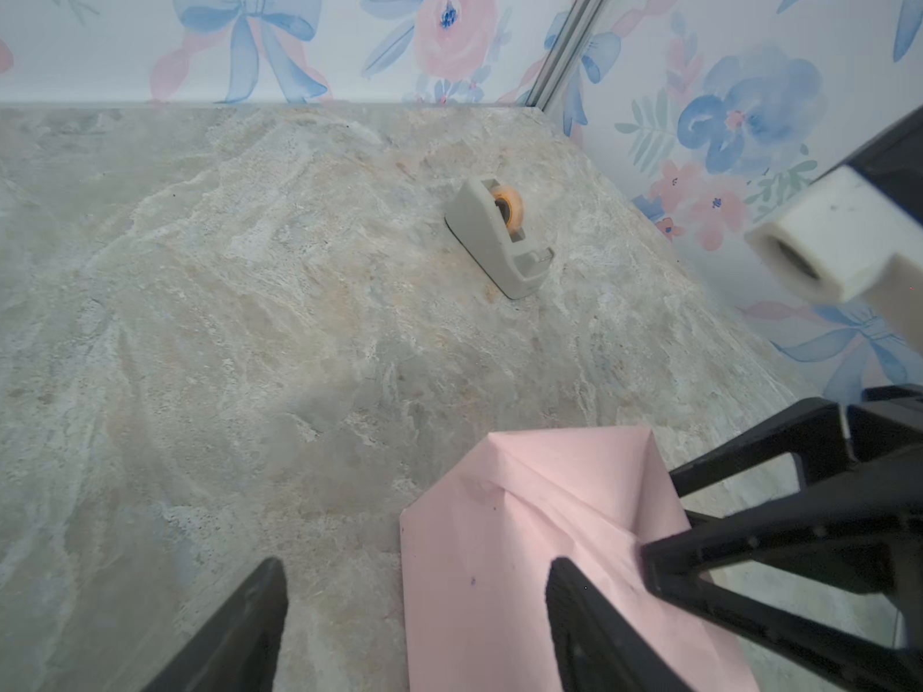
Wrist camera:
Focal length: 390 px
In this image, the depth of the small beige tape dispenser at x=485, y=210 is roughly 0.38 metres.
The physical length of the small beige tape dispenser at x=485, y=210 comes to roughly 0.12 metres.
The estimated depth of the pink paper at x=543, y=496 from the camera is 0.13 metres.
